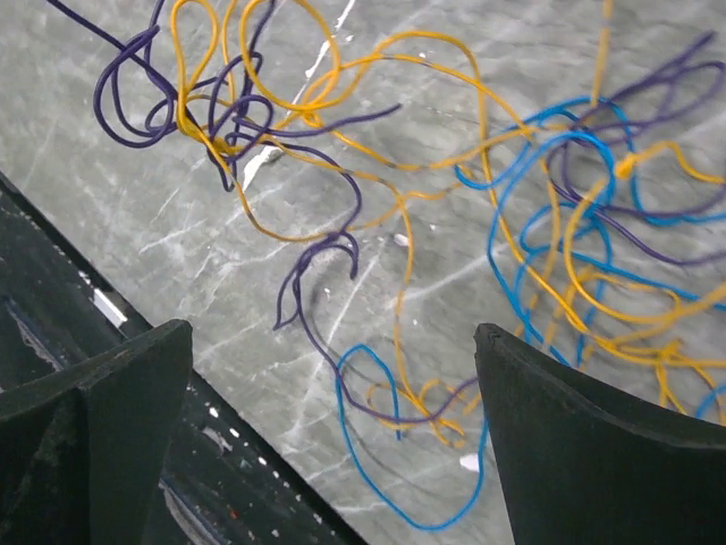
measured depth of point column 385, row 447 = 10 in
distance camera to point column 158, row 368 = 5 in
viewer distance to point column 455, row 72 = 8 in
